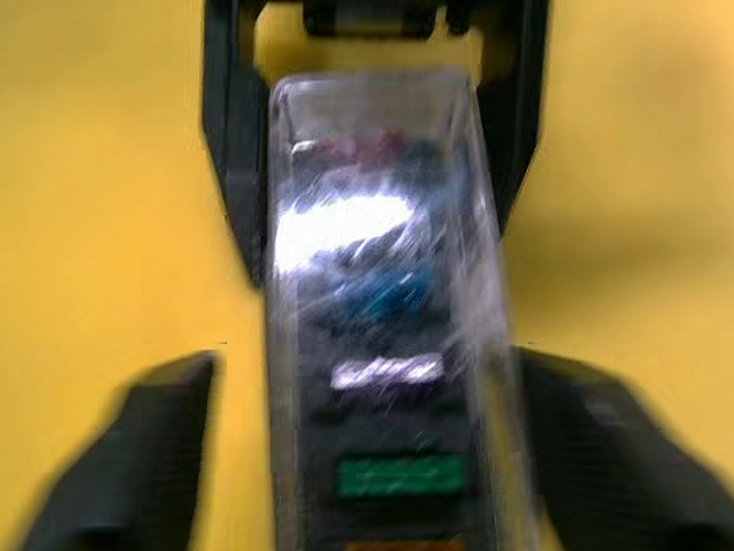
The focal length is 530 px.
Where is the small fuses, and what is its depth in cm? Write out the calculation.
Location: (401, 473)
Edge pixels: (269, 356), (508, 346)
Apparent size = sqrt((508 - 269)^2 + (356 - 346)^2) = 239 px
Real size ≈ 4.4 cm
Depth = focal length * real size / apparent size = 530 * 4.4 / 239 = 9.8 cm
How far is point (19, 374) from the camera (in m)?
0.13
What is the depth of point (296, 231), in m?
0.11
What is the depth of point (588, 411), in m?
0.07
